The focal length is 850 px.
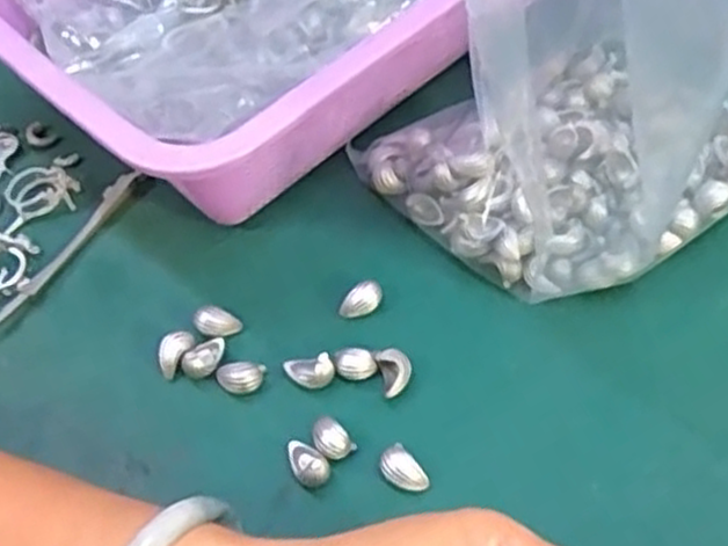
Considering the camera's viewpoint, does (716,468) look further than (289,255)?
No

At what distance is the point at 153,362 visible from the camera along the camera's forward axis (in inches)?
14.04

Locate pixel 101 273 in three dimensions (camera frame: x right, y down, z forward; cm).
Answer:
(-12.0, 0.0, 38.7)

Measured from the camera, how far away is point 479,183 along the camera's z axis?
373mm

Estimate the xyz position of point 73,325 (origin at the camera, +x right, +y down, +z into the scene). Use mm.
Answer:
(-127, 23, 370)

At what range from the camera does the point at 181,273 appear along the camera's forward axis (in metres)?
0.385

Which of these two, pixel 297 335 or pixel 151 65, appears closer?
pixel 297 335

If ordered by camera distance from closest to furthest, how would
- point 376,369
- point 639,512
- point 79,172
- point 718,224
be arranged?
point 639,512 < point 376,369 < point 718,224 < point 79,172

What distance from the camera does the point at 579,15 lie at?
40.7 centimetres

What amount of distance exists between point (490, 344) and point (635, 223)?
0.257 feet

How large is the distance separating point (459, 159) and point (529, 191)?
1.39 inches

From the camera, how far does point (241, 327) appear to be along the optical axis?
1.194 feet

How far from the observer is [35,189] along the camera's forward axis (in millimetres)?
405

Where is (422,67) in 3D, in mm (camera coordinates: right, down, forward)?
(29, -101, 419)

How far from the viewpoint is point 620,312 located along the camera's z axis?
361 millimetres

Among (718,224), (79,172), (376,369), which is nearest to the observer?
(376,369)

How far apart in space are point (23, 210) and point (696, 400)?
0.310 metres

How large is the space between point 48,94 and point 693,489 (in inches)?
11.49

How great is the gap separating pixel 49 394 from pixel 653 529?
24.3 cm

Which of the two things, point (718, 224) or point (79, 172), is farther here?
point (79, 172)

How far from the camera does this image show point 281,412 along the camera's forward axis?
34.2 centimetres

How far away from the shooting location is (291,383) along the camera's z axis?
347 mm

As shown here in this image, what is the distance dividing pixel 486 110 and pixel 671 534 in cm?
18.1
